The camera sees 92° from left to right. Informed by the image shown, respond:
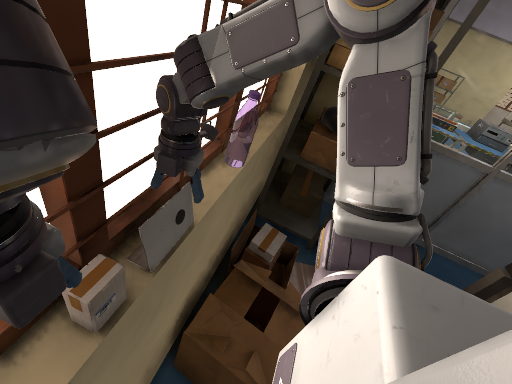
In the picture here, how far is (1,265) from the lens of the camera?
131mm

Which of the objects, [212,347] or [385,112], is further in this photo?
[212,347]

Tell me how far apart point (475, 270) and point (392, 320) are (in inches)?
132.80

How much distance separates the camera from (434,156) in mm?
2156

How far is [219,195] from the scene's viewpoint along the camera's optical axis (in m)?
0.75

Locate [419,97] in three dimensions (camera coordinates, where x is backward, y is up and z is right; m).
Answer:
(-0.200, 0.076, 0.132)

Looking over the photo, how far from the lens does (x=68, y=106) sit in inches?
2.42

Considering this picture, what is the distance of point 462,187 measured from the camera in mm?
2215

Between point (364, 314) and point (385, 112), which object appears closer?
point (364, 314)

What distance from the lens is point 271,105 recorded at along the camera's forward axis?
4.688 feet

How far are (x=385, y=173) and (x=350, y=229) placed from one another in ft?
0.20

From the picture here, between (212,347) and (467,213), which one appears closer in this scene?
(212,347)

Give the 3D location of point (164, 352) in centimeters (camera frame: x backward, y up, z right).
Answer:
(-113.6, -73.7, -42.0)

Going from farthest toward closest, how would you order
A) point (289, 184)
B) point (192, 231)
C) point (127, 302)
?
point (289, 184) → point (192, 231) → point (127, 302)

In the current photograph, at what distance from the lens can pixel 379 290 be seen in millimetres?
155

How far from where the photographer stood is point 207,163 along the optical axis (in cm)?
83.4

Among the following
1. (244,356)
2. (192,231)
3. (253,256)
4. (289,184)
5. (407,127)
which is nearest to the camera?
(407,127)

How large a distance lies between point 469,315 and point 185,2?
1.913 ft

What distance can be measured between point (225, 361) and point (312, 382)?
0.91 metres

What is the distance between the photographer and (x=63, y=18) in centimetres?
23.3

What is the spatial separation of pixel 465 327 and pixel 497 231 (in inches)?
120.69

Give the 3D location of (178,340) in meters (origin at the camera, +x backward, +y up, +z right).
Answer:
(-1.308, -0.785, -0.410)

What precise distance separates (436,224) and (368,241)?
2.77m
